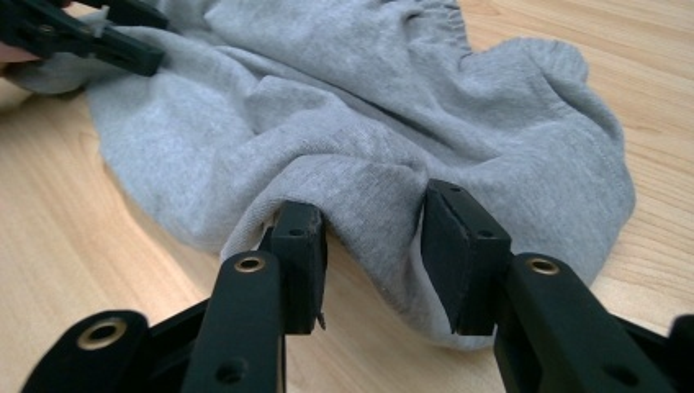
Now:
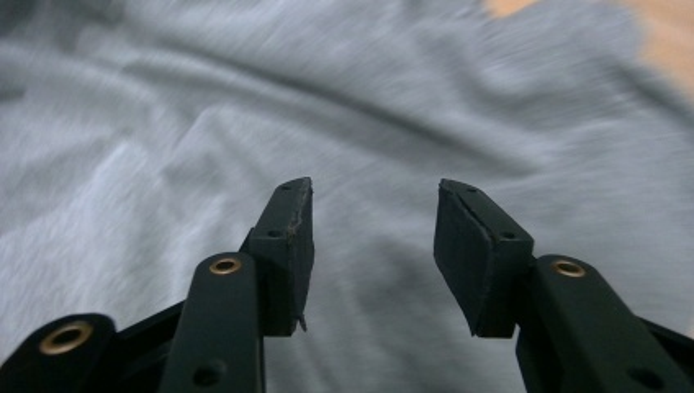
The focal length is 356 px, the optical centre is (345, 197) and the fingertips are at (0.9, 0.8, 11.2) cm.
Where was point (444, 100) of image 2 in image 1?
[426, 100]
